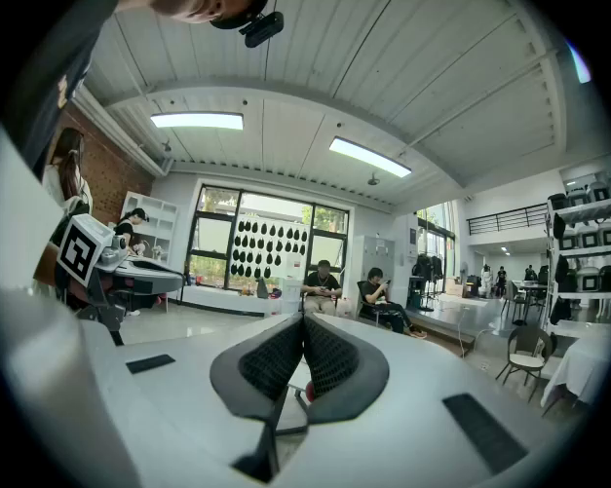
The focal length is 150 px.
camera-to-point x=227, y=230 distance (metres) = 2.93
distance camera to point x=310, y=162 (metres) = 2.33
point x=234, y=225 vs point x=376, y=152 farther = point x=234, y=225
